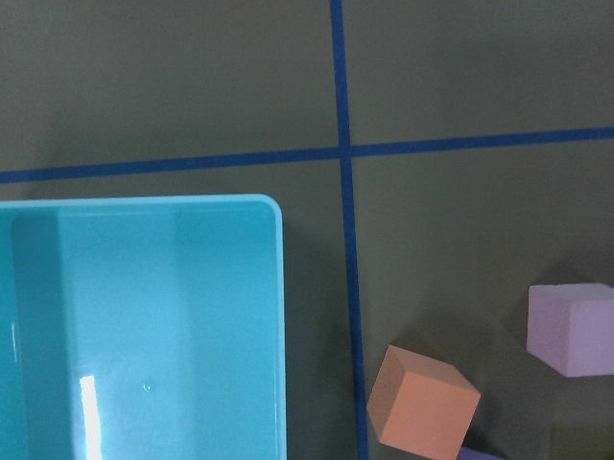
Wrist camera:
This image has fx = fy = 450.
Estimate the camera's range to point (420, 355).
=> About 0.397m.
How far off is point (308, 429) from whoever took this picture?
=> About 0.403m.
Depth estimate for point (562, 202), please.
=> About 0.396m.
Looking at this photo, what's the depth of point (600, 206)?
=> About 0.398m.
